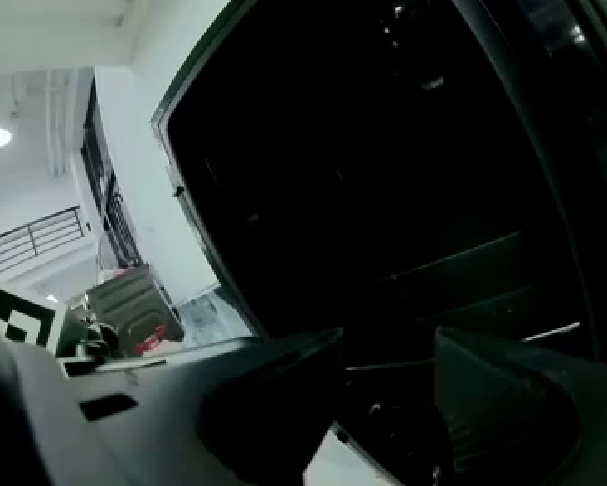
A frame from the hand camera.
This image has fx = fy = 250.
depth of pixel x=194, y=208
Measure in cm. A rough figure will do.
Maybe 30 centimeters.
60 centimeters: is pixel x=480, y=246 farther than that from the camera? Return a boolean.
False
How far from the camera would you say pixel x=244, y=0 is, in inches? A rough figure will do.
Depth: 7 inches.
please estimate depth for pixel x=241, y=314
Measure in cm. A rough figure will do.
Looks like 32 centimeters.
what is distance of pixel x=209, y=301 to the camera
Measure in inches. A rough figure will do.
It's roughly 26 inches from the lens.
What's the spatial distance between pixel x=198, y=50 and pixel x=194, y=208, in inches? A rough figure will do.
Around 7 inches, point to point.
